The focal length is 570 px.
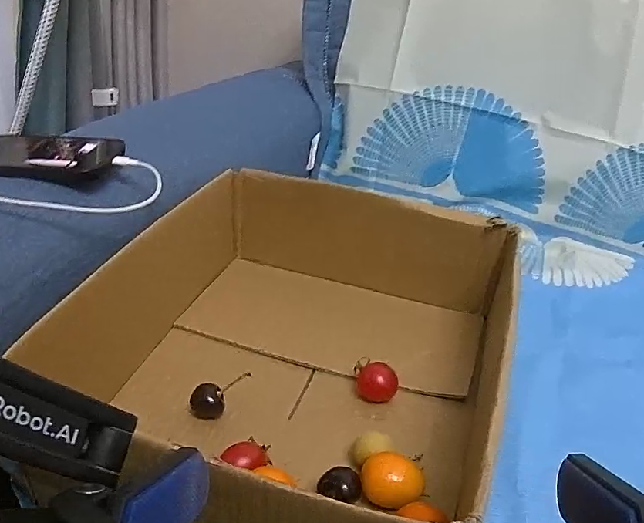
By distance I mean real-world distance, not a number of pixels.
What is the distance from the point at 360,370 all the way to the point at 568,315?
288 mm

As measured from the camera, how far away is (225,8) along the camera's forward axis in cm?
108.2

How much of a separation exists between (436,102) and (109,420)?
0.722 metres

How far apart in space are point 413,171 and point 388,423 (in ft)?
1.543

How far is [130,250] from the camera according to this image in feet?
1.394

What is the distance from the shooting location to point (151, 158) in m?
0.547

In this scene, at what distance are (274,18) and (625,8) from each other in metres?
0.645

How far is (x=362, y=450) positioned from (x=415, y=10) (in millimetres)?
626

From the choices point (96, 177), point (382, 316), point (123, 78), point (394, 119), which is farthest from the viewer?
point (123, 78)

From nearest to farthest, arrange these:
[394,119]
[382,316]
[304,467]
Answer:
[304,467], [382,316], [394,119]

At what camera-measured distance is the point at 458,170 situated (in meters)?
0.786

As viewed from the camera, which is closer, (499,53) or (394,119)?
(499,53)

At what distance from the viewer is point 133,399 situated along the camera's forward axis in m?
0.423

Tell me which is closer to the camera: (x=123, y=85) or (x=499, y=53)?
(x=499, y=53)

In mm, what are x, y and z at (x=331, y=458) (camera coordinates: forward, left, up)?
(390, -5, -138)

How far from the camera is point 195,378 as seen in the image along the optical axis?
0.452 meters

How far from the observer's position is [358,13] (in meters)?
0.794

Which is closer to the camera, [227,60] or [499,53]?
[499,53]

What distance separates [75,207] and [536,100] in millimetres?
590

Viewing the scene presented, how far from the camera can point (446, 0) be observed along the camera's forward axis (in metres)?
0.737

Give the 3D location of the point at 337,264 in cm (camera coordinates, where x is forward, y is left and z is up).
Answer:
(57.6, -1.5, -0.3)

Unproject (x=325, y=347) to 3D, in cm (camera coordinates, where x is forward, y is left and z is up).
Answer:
(49.8, -0.2, -7.4)

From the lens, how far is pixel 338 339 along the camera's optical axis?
0.507 m
